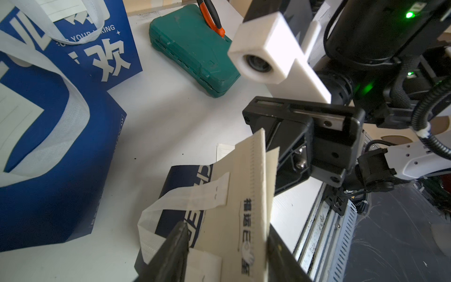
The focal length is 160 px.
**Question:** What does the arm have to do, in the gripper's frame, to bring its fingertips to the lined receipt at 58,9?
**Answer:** 22.8 cm to the left; 14.2 cm up; 20.7 cm forward

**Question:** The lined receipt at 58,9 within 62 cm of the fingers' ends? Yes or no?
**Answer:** yes

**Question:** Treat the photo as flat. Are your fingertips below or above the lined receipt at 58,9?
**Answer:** below

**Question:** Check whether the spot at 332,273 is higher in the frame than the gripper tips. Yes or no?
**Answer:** no

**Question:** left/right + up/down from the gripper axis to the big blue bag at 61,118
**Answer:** 19.4 cm to the left; 2.6 cm up

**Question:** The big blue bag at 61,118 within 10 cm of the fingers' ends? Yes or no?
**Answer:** no

